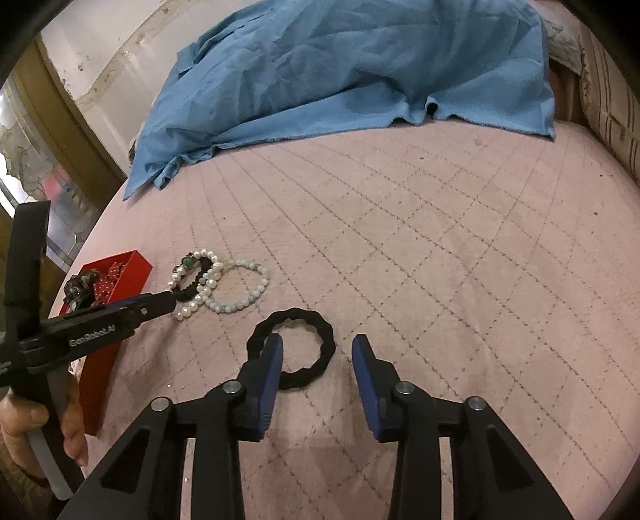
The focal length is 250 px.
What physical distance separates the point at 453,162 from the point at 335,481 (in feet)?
0.956

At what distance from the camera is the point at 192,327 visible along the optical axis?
194 millimetres

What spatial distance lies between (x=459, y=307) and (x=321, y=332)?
0.091 meters

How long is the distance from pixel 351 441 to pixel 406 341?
67 millimetres

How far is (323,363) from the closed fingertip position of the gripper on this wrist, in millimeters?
21

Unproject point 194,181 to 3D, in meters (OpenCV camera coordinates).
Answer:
(-0.225, -0.175, 0.390)

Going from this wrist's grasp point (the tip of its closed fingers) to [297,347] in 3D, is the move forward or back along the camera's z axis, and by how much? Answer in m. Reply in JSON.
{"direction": "forward", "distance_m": 0.026}

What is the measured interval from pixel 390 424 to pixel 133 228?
1.696ft

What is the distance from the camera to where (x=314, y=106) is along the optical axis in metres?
0.341

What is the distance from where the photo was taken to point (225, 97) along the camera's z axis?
1.146ft

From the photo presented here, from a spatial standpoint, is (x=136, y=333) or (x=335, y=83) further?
(x=335, y=83)

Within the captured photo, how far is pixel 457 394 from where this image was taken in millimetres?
107

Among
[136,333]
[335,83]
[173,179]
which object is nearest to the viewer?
[136,333]

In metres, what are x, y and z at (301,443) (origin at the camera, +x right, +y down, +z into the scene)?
(-0.008, 0.097, 0.117)

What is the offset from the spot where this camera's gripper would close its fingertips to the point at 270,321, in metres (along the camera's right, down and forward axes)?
(-0.032, -0.006, 0.035)

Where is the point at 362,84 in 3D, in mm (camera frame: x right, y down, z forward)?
(76, -312, 306)

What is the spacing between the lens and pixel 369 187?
22.5 centimetres

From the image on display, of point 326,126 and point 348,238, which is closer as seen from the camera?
point 348,238

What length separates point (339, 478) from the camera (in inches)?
3.92

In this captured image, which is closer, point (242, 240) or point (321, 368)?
point (321, 368)

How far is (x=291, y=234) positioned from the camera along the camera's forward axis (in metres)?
0.219

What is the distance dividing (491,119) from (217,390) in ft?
1.423

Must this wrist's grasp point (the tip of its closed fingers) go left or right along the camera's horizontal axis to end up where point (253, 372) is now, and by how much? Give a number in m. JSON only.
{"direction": "left", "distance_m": 0.026}

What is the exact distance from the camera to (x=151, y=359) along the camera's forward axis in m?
0.186

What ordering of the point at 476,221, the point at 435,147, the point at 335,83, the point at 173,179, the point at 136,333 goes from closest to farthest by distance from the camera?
the point at 476,221, the point at 136,333, the point at 435,147, the point at 335,83, the point at 173,179

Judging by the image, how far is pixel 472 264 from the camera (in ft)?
0.482

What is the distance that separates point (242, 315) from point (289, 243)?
0.243ft
